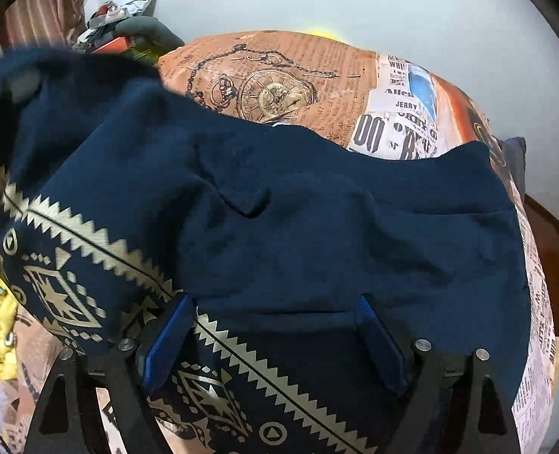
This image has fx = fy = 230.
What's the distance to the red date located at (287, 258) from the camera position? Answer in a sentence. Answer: This image doesn't seem to have a red date in it.
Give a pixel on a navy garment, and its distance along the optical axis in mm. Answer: (279, 221), 115 millimetres
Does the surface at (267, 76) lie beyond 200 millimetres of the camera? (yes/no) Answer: yes
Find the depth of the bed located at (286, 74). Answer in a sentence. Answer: The camera is 336 millimetres from the bed located at (286, 74).
